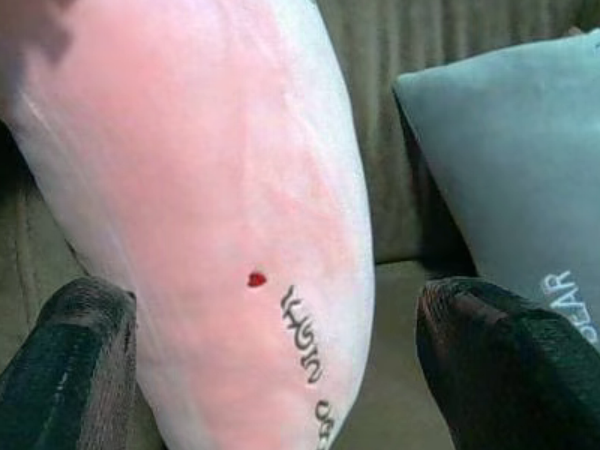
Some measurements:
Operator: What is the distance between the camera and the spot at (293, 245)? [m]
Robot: ~0.340 m
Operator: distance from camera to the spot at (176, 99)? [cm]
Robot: ~29.1 cm
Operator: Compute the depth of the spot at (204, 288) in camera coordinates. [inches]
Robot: ~12.3 in
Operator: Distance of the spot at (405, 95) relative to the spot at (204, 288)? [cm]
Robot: ~37.3 cm
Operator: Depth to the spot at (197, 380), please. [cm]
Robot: ~32.3 cm
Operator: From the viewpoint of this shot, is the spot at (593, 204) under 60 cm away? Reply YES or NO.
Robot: YES
